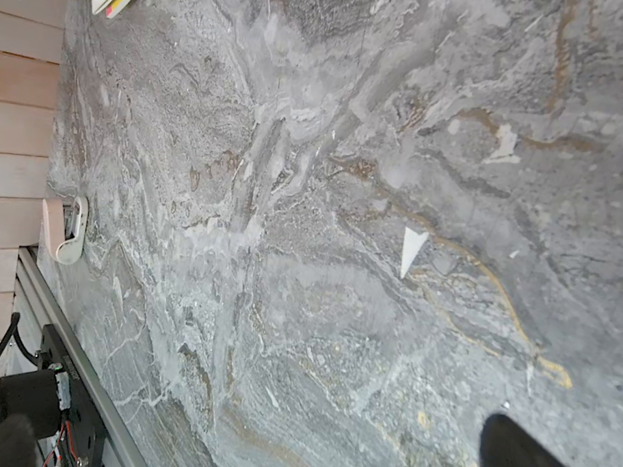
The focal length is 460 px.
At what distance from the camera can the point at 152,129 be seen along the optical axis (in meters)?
0.355

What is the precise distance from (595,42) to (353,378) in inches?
5.80

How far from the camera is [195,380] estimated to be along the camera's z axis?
1.003 feet

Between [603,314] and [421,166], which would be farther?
[421,166]

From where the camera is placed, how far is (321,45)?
0.221m

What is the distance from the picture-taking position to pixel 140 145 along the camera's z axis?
37.1cm

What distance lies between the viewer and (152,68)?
1.169 feet

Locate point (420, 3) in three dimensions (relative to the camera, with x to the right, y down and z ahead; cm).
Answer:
(4.3, -8.7, 18.2)

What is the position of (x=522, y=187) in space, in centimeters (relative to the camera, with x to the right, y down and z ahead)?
(6.8, -1.5, 15.8)

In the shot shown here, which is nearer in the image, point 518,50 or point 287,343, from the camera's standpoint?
point 518,50

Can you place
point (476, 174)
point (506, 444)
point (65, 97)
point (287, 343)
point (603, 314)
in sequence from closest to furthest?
point (506, 444) < point (603, 314) < point (476, 174) < point (287, 343) < point (65, 97)

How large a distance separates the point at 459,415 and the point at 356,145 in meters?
0.106

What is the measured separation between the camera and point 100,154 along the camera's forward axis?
1.430ft

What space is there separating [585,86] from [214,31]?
22.4 centimetres

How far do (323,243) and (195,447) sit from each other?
17.0 centimetres

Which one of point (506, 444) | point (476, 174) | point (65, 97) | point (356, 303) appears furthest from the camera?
point (65, 97)

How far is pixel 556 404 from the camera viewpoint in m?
0.155

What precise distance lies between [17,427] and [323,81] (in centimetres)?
18.0

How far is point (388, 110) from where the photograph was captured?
0.194 meters

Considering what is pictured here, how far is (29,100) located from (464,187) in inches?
26.25

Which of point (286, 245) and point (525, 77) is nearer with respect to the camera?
point (525, 77)

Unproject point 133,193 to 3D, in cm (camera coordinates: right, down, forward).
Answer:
(-15.5, -3.3, 38.1)

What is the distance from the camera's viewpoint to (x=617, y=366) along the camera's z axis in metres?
0.143
